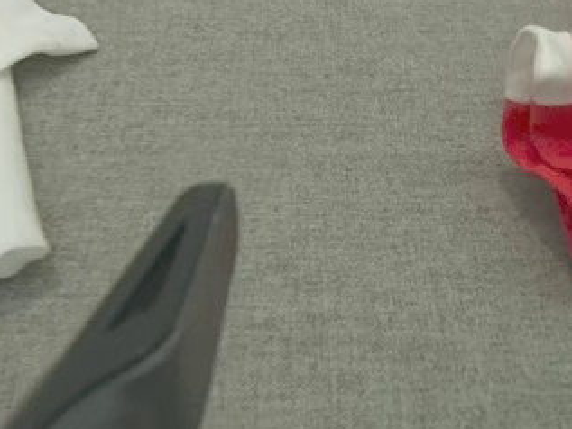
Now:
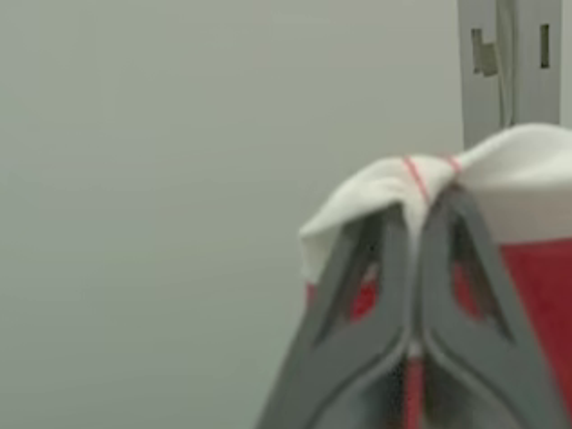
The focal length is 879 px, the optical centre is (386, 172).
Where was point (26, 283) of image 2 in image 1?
out of view
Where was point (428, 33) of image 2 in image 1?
out of view
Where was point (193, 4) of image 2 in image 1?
out of view
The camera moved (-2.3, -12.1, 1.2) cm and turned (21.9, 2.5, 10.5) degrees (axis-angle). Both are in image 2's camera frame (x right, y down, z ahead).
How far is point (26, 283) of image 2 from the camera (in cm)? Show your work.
In image 1: out of view, so can't triangulate
Depth ≈ 64.4 cm
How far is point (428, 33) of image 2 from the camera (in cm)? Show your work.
In image 1: out of view, so can't triangulate
Depth ≈ 65.4 cm
